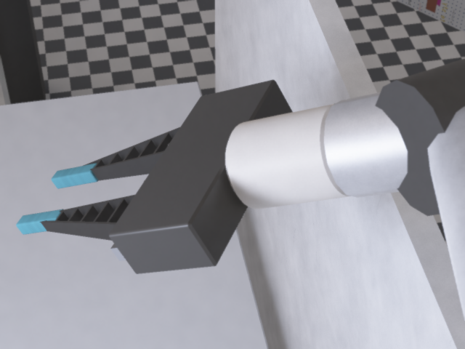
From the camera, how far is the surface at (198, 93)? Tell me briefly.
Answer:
About 127.9 centimetres from the camera.
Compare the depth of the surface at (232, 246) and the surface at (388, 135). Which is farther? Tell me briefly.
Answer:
Probably the surface at (232, 246).
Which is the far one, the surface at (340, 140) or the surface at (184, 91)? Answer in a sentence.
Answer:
The more distant is the surface at (184, 91).
